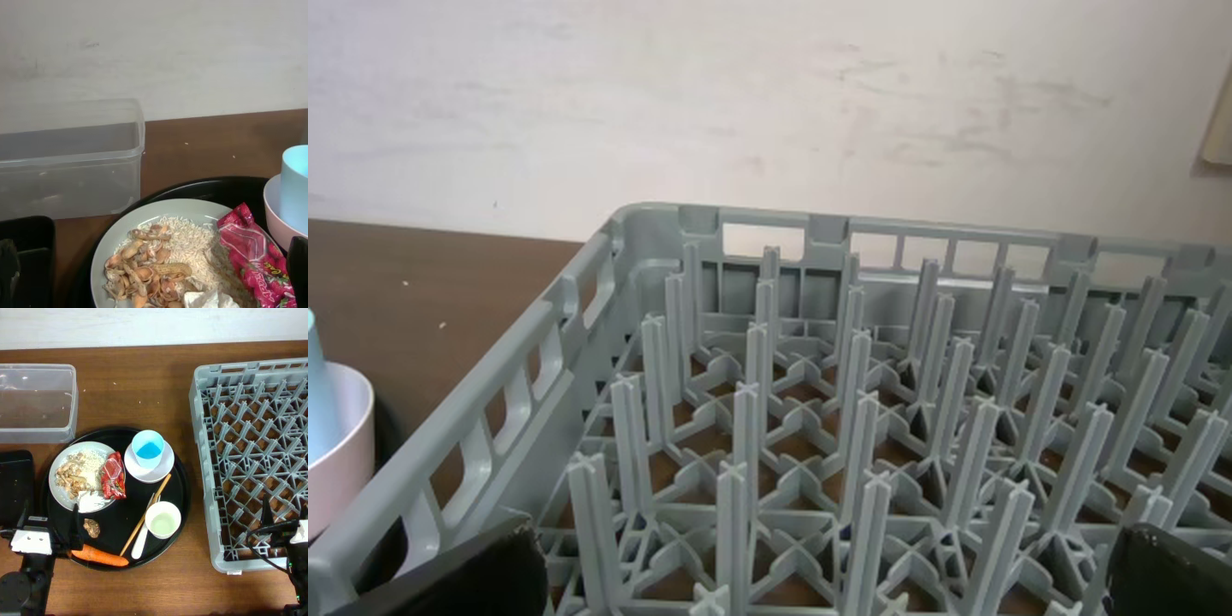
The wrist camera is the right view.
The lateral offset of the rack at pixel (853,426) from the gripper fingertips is 1.0cm to the right.
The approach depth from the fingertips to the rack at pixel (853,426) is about 15.8cm.
